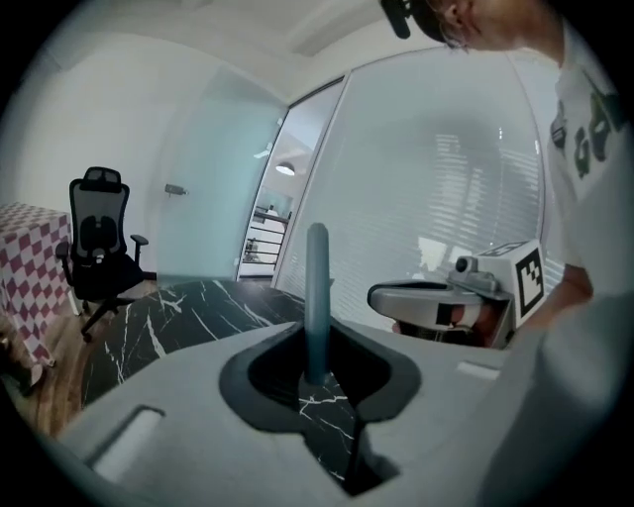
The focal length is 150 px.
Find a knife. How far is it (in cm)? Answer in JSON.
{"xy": [315, 288], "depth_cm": 10.1}
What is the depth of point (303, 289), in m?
0.842
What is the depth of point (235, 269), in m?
1.753
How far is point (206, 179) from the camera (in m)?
1.200
